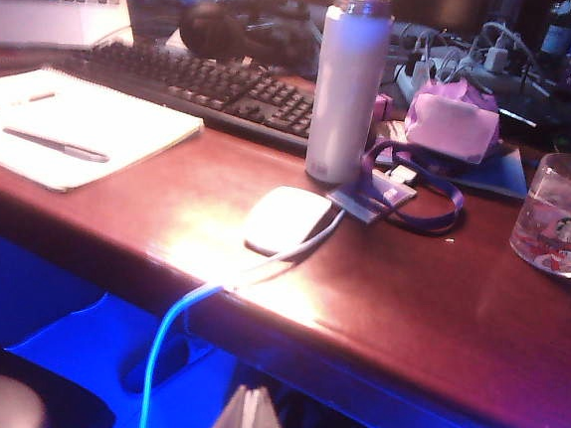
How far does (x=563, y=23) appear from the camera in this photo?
40.64 inches

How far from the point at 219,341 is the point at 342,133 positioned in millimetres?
254

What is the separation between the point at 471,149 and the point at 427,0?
292mm

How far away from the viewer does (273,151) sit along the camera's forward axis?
573 millimetres

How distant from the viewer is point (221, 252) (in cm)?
38.6

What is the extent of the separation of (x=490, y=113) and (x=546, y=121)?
0.222 metres

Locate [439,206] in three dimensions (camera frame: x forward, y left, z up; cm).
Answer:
(50.4, -17.3, 0.9)

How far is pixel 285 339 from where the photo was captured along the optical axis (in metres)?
0.331

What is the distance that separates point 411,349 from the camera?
0.317m

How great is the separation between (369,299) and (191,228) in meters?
0.170

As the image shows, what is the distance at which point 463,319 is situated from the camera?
13.72 inches

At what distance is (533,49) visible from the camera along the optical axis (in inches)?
42.27

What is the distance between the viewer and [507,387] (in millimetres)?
297

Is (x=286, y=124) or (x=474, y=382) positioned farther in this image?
(x=286, y=124)

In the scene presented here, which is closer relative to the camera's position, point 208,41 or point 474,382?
point 474,382

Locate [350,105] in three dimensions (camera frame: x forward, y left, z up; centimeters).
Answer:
(46.9, -6.8, 11.3)

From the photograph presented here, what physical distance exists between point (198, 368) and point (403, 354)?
900mm

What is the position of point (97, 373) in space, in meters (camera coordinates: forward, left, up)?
(1.099, 0.449, -0.384)

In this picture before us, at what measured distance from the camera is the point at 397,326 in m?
0.334

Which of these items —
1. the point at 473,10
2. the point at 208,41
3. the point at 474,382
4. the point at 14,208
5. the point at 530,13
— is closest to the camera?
the point at 474,382

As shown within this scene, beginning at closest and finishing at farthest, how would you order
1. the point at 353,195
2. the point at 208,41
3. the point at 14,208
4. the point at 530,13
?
the point at 14,208
the point at 353,195
the point at 208,41
the point at 530,13

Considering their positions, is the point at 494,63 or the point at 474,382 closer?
the point at 474,382

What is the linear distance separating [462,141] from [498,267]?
194 millimetres
